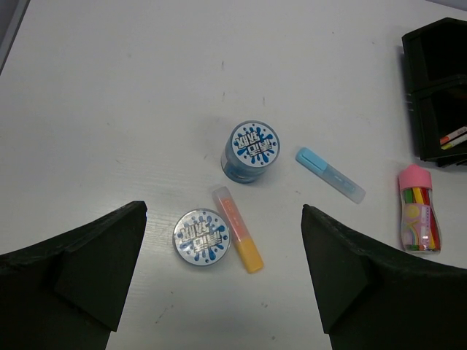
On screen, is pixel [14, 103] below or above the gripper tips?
above
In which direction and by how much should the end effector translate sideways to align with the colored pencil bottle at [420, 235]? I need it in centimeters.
right: 26.6
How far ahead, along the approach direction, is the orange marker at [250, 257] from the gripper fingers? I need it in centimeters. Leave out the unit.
7.1
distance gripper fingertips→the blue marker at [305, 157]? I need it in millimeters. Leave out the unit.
295
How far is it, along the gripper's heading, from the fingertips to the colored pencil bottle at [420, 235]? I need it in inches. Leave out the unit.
4.3
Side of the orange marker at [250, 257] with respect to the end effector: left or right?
right
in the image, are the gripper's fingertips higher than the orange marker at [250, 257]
yes
